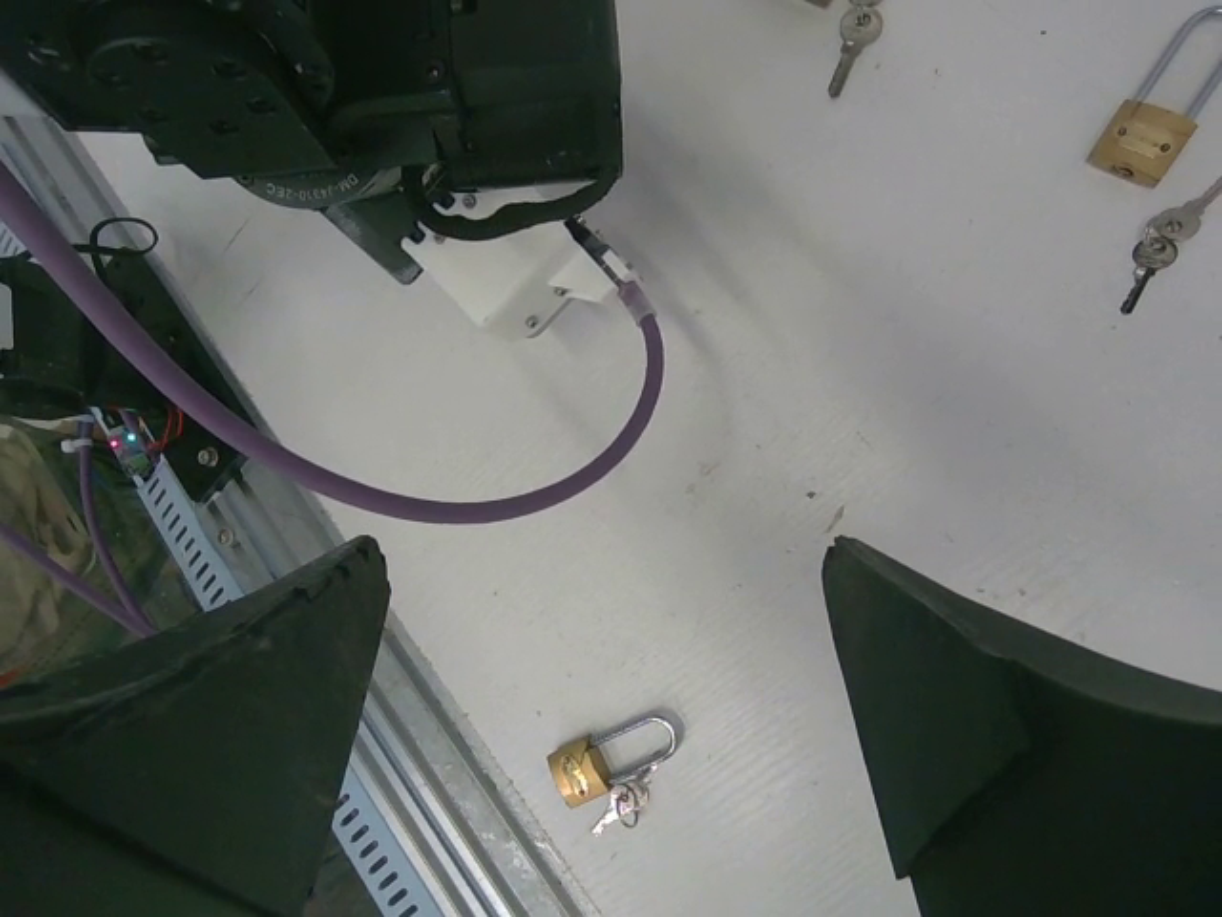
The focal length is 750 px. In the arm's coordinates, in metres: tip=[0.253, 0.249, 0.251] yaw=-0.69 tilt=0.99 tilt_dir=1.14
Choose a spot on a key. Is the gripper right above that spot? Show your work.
Key: at (1156, 253)
Spot straight below the gripper: (782, 524)
Error right in the image ≈ 0.160 m
Error up in the image ≈ 0.117 m
Image right, in the arm's axes = (cos(yaw), sin(yaw)) = (cos(-0.69), sin(-0.69)) = (0.771, -0.637)
Image up, in the arm's axes = (-sin(yaw), cos(yaw)) = (0.637, 0.771)
Move = error right * image right + error up * image up = 0.160 * (0.771, -0.637) + 0.117 * (0.637, 0.771) = (0.198, -0.012) m
Target = tip + move = (0.253, 0.249) + (0.198, -0.012) = (0.451, 0.237) m
Length of the move = sqrt(0.198^2 + (-0.012)^2) = 0.198 m
Lined up (within 0.02 m)? 0.198 >= 0.02, so no
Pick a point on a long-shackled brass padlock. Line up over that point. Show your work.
Long-shackled brass padlock: at (583, 778)
Spot straight below the gripper: (782, 524)
Error right in the image ≈ -0.102 m
Error up in the image ≈ -0.132 m
Image right, in the arm's axes = (cos(yaw), sin(yaw)) = (cos(-0.69), sin(-0.69)) = (0.771, -0.637)
Image up, in the arm's axes = (-sin(yaw), cos(yaw)) = (0.637, 0.771)
Move = error right * image right + error up * image up = -0.102 * (0.771, -0.637) + (-0.132) * (0.637, 0.771) = (-0.163, -0.037) m
Target = tip + move = (0.253, 0.249) + (-0.163, -0.037) = (0.090, 0.212) m
Length of the move = sqrt((-0.163)^2 + (-0.037)^2) = 0.167 m
Already lined up (within 0.02 m)? 0.167 >= 0.02, so no
